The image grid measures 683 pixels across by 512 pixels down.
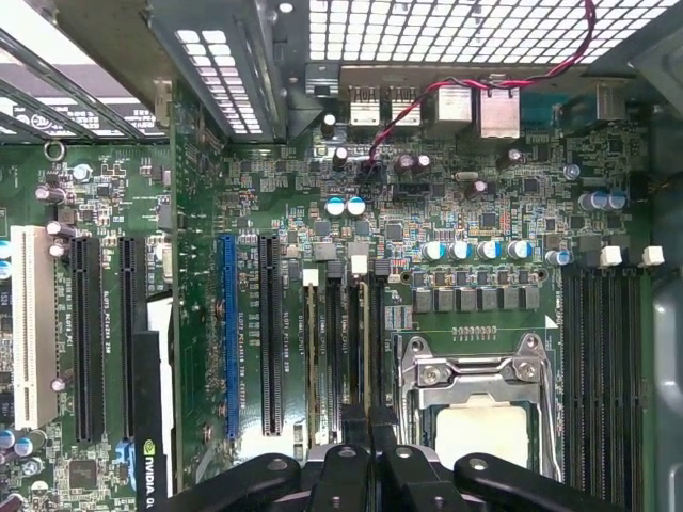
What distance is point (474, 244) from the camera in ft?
0.66

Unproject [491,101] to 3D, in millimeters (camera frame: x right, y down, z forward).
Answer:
(62, -66, 172)

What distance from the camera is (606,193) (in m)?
0.21

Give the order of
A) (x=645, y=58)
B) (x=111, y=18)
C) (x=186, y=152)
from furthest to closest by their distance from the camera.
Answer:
(x=645, y=58) → (x=186, y=152) → (x=111, y=18)

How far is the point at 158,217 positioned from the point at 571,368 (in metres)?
0.20

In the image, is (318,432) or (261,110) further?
(318,432)

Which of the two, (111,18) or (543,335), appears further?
(543,335)

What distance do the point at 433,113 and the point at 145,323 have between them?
137mm

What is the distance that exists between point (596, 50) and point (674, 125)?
0.07 m

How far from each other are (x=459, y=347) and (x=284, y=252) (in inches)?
3.70

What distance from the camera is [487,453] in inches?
4.20

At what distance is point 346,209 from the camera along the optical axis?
0.19m

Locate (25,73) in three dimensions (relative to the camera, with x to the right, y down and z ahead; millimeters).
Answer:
(-94, -57, 125)

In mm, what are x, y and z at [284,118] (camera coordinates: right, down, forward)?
(-24, -62, 181)

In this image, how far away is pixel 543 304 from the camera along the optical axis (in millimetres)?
203

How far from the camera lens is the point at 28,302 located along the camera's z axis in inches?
6.89

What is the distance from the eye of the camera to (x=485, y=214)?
0.20 metres

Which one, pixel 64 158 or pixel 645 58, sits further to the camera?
pixel 64 158

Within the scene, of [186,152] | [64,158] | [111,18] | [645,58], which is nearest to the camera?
[111,18]

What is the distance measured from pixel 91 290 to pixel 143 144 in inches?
2.75

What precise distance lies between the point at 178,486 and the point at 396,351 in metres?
0.11

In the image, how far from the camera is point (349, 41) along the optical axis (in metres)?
0.14

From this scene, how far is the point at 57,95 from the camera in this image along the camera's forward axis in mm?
142
